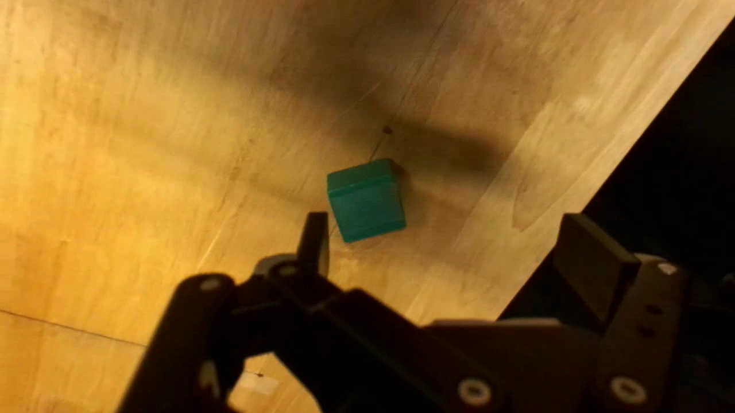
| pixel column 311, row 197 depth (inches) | 11.3 |
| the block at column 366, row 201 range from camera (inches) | 10.0 |
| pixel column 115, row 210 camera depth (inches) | 11.0 |
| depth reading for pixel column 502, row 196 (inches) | 11.7 |
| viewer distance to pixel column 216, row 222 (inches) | 11.4 |
